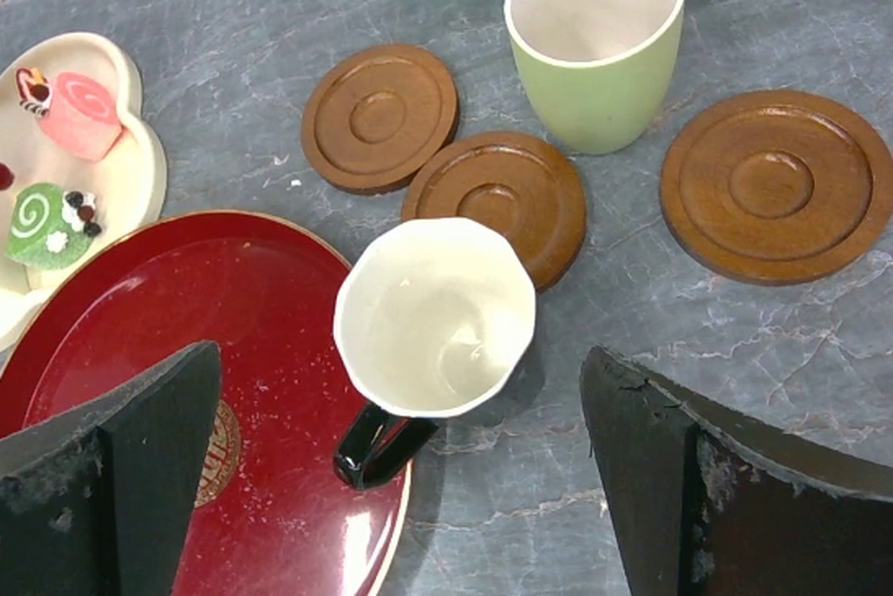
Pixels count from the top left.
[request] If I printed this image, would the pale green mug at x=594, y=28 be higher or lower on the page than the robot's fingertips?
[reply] Higher
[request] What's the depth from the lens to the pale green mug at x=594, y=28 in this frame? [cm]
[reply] Around 35.4cm
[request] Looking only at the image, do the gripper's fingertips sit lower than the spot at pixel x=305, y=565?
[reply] No
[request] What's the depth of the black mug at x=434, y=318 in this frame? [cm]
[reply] Around 26.9cm
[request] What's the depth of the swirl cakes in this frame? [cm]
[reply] Around 44.7cm
